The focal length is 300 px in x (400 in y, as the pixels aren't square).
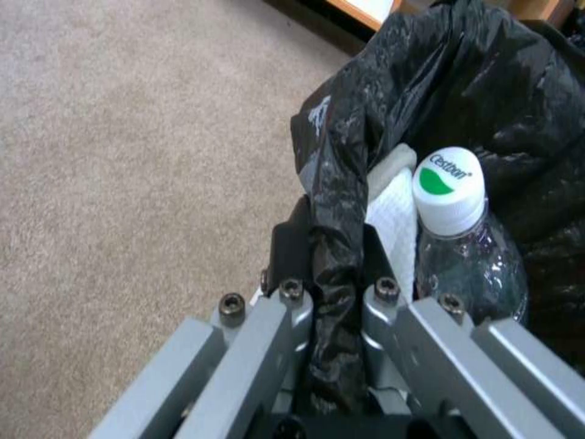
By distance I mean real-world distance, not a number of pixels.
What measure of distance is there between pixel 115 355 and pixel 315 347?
1.097 feet

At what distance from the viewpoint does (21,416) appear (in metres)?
0.290

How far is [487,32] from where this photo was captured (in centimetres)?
14.8

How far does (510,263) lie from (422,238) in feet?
0.184

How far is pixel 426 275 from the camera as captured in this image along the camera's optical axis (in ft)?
0.541

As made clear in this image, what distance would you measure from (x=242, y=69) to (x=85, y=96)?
347 millimetres

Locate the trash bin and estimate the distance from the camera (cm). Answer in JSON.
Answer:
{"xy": [464, 80], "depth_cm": 15.7}

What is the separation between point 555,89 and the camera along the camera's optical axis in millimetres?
158

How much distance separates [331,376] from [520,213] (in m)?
0.165

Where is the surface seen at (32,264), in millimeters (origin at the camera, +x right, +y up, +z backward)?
(-319, -43, -363)

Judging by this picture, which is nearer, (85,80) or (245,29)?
(85,80)

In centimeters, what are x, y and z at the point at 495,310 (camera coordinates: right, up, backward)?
(11.3, -3.8, -16.3)

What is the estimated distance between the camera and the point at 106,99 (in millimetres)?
550

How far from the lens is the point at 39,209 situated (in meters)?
0.402

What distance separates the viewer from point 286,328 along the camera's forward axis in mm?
87

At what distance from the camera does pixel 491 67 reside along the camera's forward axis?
154 mm

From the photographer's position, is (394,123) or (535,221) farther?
(535,221)

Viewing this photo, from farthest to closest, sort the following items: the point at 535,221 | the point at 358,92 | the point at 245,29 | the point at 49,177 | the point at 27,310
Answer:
1. the point at 245,29
2. the point at 49,177
3. the point at 27,310
4. the point at 535,221
5. the point at 358,92
